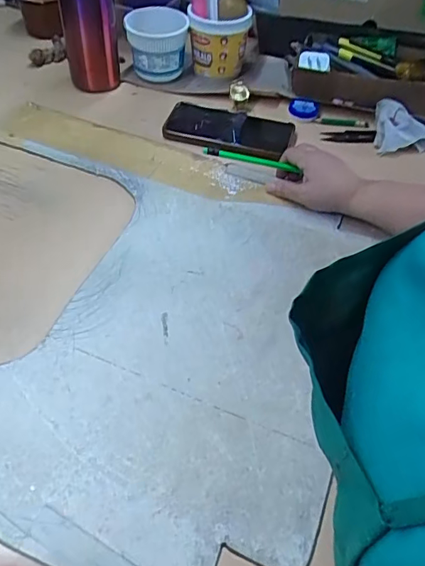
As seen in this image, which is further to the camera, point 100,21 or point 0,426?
point 100,21

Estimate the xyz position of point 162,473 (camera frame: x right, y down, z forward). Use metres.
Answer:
(-0.038, 0.144, 0.371)

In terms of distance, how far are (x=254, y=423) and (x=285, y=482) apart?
51 mm

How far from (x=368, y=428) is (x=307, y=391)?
17.7cm

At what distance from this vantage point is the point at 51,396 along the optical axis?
40.3 centimetres

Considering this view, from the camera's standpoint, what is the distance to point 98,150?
2.007 feet

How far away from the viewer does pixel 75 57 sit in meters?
0.766

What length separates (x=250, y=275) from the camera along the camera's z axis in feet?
1.643

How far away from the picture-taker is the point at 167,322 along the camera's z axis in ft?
1.493

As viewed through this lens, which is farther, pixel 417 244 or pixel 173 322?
pixel 173 322

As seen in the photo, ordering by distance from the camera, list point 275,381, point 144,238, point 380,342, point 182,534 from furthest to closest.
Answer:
point 144,238
point 275,381
point 182,534
point 380,342

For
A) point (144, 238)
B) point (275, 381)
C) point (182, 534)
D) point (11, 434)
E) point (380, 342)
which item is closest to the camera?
point (380, 342)

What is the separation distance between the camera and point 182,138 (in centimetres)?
64.4

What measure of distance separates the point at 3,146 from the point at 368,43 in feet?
1.731

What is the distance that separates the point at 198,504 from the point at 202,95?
55.9cm

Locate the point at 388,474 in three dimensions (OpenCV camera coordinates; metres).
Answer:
(0.076, 0.083, 0.213)

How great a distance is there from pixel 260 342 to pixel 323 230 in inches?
6.41

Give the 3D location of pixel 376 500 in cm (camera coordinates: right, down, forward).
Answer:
(7.0, 9.3, 21.0)

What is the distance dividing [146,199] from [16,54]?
372mm

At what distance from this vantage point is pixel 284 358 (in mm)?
440

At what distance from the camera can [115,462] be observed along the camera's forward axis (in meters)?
0.375

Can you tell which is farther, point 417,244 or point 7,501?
point 7,501

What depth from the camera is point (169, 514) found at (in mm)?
353
